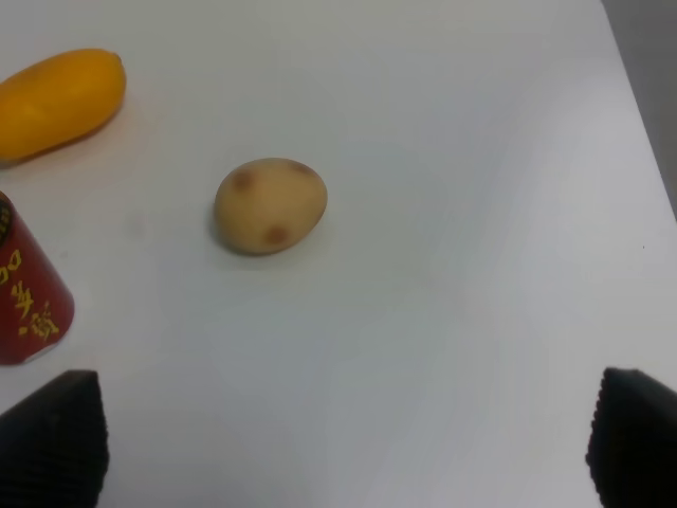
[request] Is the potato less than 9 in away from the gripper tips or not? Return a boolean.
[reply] False
